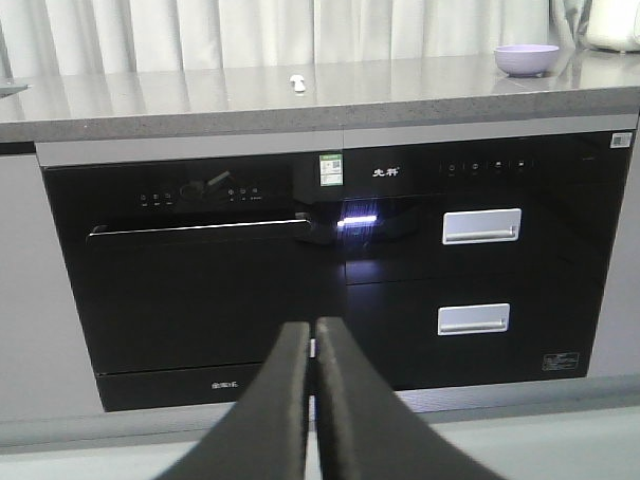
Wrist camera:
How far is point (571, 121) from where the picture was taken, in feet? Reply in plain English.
Seen from the camera, point (571, 121) lies at a depth of 3.4 ft.

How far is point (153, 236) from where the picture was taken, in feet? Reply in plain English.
Seen from the camera, point (153, 236) lies at a depth of 3.4 ft.

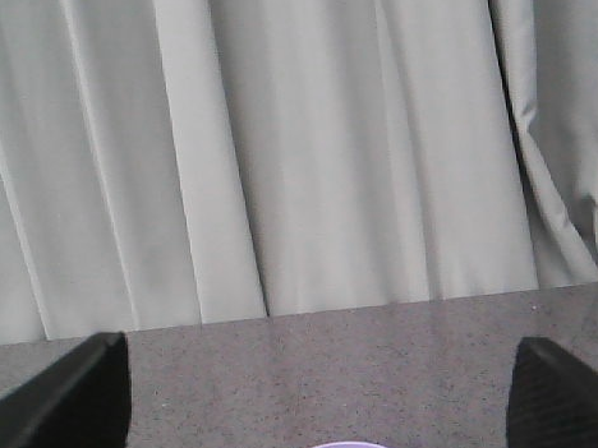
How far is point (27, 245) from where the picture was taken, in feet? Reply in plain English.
Seen from the camera, point (27, 245) lies at a depth of 3.0 ft.

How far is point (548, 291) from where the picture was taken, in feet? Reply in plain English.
Seen from the camera, point (548, 291) lies at a depth of 2.8 ft.

